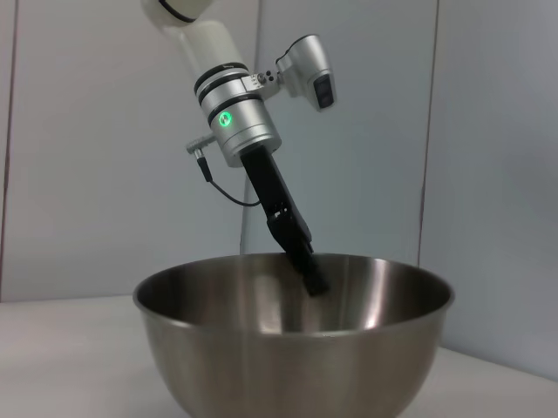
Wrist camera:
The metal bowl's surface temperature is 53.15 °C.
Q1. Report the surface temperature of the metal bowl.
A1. The metal bowl's surface temperature is 53.15 °C.

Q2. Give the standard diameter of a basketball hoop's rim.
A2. A standard basketball hoop's rim is 18 inches, or about 46 centimetres, in diameter.

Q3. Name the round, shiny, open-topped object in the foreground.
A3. It is a metal bowl.

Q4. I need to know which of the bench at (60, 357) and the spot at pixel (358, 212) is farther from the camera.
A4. Depth comparison of the bench at (60, 357) and the spot at pixel (358, 212): the farther is the spot at pixel (358, 212).

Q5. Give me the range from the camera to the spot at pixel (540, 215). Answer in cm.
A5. The depth of the spot at pixel (540, 215) is 59.9 cm.

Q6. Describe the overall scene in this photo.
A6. A robot arm with a dark gripper reaches down into a large metal bowl resting on a white surface. Pale panels with visible seams form the background. A small green light glows on the arm.

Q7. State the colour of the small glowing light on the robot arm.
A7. Green

